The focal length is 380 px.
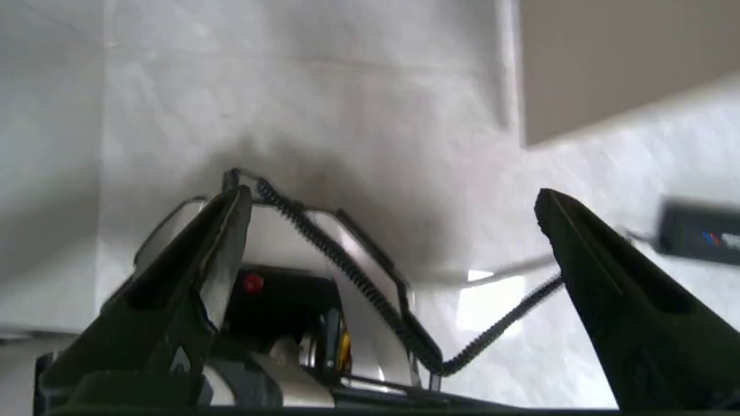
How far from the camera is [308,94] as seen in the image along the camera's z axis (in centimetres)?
79.4

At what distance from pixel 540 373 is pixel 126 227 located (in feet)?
3.189

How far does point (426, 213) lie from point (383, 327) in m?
0.281

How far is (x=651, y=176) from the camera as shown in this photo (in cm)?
71.5

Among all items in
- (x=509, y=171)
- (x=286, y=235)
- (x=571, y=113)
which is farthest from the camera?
(x=509, y=171)

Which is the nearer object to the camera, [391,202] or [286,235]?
[286,235]

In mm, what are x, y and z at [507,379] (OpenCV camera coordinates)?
(289, 361, 791)

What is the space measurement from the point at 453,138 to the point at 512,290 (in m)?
0.331

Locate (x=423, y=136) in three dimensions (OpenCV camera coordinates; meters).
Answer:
(0.111, -0.141, 0.767)

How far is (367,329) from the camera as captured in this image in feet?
1.929

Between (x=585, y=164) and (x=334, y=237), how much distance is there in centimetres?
51.3

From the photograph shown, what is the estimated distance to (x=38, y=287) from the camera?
2.564 ft

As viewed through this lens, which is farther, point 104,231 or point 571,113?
point 104,231

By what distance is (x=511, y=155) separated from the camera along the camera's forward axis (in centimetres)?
74.6

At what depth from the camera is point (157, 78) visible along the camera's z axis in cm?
84.0

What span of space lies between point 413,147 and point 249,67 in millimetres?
389

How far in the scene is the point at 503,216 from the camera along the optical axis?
0.758 m

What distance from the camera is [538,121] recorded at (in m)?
0.509

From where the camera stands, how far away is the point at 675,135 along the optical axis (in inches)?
27.77

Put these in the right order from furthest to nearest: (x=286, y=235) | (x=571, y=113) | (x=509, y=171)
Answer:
(x=509, y=171) → (x=286, y=235) → (x=571, y=113)

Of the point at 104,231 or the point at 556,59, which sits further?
the point at 104,231

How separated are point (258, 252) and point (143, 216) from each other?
462 millimetres

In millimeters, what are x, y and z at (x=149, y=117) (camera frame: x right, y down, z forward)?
(-491, -202, 849)
